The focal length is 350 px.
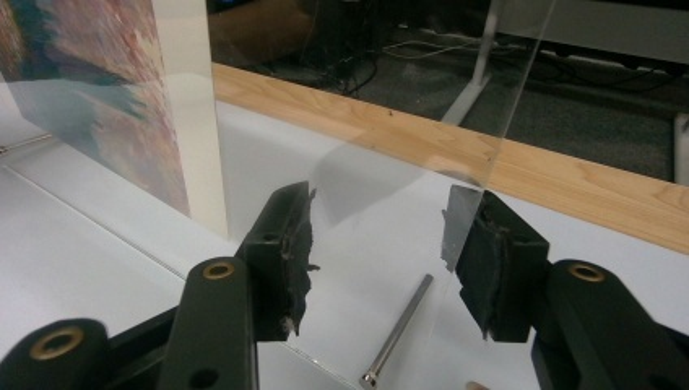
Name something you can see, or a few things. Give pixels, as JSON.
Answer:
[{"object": "clear sheet", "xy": [496, 122]}, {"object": "thin metal pin", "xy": [398, 333]}]

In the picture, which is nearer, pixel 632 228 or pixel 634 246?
pixel 634 246

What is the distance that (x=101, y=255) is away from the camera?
0.685 ft

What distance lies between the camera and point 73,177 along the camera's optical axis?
25.9cm

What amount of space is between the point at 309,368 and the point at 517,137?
1.369 meters

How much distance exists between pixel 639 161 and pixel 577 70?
63.8cm

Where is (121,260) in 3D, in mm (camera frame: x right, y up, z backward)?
(-131, -39, -206)

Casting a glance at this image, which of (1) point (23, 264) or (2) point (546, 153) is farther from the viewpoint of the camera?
(2) point (546, 153)

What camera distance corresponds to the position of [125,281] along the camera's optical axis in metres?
0.196

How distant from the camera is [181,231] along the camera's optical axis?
0.220 m

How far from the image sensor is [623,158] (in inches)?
47.75

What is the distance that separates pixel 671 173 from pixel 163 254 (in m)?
1.513

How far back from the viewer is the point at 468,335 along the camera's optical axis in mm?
169

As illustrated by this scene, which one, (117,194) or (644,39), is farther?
(644,39)

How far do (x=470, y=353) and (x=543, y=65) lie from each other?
74.14 inches

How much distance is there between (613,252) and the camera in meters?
0.200

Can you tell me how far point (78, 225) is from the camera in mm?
227

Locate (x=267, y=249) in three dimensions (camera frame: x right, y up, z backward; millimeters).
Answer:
(-15, -11, -71)
